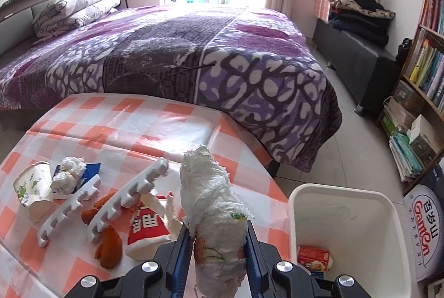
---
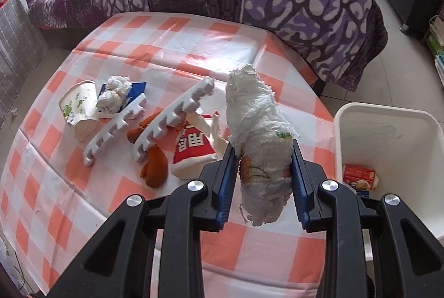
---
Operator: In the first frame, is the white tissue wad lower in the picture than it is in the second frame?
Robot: yes
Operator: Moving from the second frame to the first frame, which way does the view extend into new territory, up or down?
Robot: up
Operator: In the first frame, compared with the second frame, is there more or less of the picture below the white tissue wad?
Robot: less
